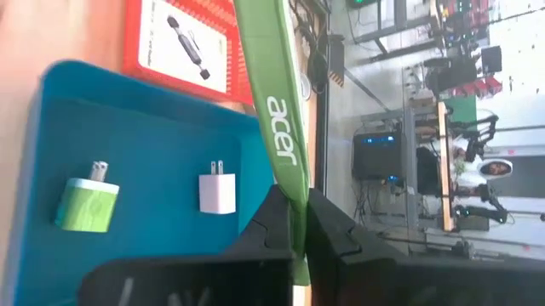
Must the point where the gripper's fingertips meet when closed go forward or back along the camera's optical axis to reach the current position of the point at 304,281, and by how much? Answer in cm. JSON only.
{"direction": "back", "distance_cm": 2.0}

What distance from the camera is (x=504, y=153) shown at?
275.6 centimetres

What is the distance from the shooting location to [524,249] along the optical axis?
107.16 inches

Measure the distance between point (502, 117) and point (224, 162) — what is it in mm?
3438

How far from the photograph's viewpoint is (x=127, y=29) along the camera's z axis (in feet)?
0.858

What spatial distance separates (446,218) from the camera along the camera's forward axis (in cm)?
282.7

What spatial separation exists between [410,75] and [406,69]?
3.40 inches

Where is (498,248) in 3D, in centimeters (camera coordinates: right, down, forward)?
(233.1, 99.2, 281.3)

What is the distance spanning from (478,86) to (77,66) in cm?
363.5

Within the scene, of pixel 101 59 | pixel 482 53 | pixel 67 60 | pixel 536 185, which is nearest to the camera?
pixel 67 60

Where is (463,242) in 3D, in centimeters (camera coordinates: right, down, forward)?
(204.5, 96.5, 291.6)

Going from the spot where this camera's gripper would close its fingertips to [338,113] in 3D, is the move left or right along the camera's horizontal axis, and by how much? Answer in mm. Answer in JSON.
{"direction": "right", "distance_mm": 663}

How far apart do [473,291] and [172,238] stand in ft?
1.009

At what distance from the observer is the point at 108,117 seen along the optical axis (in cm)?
25.7

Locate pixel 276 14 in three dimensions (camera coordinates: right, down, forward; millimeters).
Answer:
(1, -36, 72)

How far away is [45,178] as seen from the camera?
0.715 feet

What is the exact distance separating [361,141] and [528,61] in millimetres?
1773

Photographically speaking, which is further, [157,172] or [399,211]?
[399,211]

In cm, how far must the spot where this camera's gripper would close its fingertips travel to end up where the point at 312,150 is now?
46.2

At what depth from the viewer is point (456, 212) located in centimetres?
295.9

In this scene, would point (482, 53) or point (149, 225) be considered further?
point (482, 53)

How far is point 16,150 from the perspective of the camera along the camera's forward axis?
0.205 m

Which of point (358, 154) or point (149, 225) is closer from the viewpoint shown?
point (149, 225)

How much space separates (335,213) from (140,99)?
224 millimetres

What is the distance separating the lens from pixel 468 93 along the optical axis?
116.28 inches

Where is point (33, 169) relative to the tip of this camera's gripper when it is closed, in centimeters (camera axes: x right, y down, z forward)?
(-14.9, -0.8, 5.0)

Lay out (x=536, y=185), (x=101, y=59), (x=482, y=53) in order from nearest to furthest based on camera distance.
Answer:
(x=101, y=59), (x=536, y=185), (x=482, y=53)
